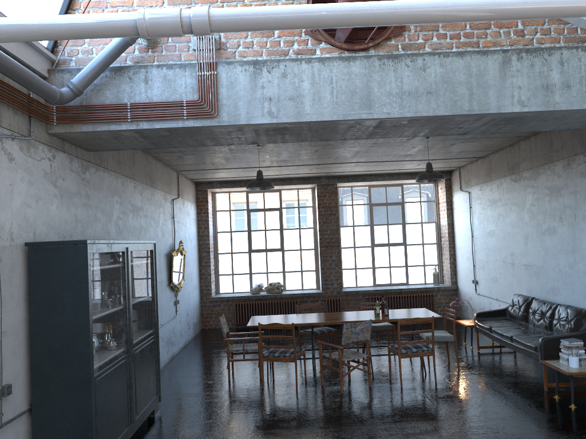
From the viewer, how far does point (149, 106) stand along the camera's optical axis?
5.20 m

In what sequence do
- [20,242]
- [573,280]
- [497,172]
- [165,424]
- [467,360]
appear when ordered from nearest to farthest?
[20,242] → [165,424] → [573,280] → [467,360] → [497,172]

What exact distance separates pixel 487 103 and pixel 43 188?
15.1ft

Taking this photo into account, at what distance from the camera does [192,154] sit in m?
9.36

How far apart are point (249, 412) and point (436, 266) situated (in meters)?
8.62

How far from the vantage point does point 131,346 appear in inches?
227

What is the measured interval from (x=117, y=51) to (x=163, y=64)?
0.46m

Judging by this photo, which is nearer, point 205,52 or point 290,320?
point 205,52

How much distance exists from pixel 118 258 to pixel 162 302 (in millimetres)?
4150

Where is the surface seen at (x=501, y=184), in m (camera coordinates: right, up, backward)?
(4.26, 0.71, -10.40)

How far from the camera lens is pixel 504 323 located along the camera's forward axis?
8.80 meters

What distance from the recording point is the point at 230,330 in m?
13.0

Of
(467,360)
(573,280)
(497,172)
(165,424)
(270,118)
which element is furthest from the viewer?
(497,172)

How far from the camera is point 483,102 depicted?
17.2ft

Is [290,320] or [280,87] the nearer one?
[280,87]

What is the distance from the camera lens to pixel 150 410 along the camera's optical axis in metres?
6.43

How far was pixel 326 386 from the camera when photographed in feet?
24.9

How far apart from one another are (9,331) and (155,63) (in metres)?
2.98

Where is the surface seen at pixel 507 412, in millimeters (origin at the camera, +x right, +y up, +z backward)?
(2606, -2342, -6154)

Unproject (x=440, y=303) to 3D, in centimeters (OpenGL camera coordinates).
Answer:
(392, -224, -1346)

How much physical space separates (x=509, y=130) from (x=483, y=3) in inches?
180

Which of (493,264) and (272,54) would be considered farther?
(493,264)

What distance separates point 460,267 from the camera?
13146 millimetres
